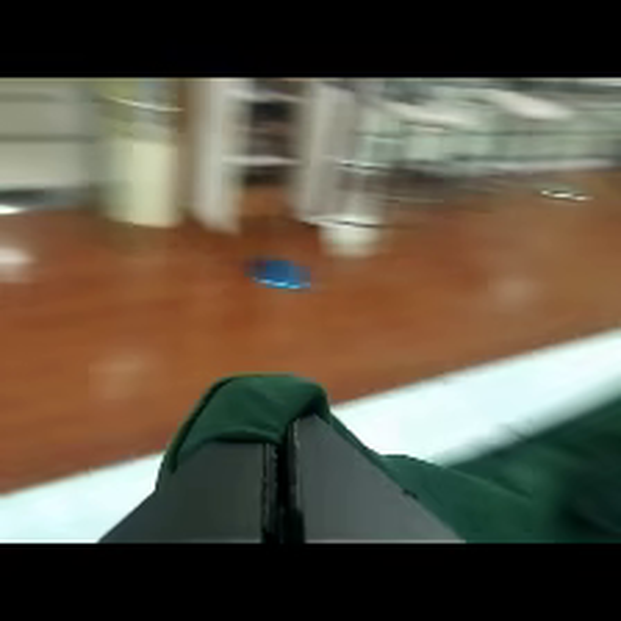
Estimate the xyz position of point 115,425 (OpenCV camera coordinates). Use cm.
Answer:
(-26.4, 15.9, 101.0)

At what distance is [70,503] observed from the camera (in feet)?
2.82

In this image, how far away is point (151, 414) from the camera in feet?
3.42

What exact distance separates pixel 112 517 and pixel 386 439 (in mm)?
419

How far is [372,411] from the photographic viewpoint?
1.07m

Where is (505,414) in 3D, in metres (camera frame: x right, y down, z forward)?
(0.364, 0.157, 1.119)

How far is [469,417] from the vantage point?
109.9cm

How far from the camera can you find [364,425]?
40.85 inches

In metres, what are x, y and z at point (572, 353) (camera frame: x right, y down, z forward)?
(0.559, 0.064, 1.314)

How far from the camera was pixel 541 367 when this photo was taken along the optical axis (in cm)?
125.4

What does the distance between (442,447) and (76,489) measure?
53.8 cm

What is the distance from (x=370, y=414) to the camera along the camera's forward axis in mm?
1060

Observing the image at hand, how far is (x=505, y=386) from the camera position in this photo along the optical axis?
46.63 inches

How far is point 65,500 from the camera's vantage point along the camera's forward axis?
86.0 centimetres
